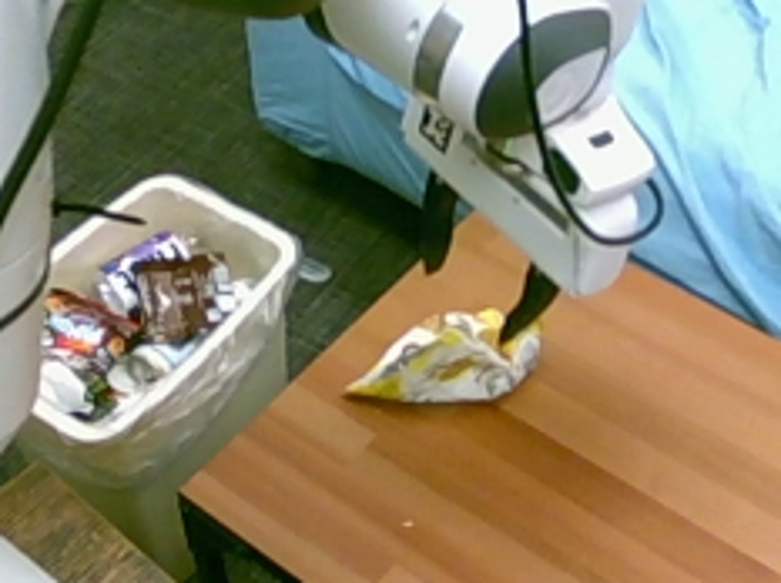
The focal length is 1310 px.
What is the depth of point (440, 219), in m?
0.990
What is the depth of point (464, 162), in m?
0.935
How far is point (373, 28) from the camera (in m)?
0.760
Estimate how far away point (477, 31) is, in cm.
72.4
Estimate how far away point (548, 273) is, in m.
0.914
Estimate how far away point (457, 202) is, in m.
0.980
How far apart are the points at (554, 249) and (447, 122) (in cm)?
12.5
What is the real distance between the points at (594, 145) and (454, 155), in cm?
13.3
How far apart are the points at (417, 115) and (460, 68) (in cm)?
22.9
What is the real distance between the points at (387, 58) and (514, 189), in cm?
17.5
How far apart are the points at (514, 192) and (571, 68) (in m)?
0.168
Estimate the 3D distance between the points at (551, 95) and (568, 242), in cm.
15.3
